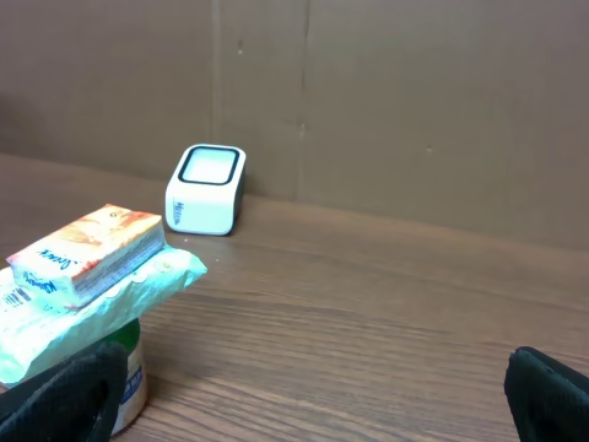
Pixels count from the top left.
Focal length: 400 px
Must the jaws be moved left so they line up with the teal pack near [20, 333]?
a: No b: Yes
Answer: b
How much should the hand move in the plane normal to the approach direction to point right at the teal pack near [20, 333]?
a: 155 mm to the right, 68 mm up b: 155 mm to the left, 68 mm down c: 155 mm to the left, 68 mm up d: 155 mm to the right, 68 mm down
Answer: b
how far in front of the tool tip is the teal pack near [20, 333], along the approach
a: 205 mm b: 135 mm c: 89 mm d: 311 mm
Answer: c
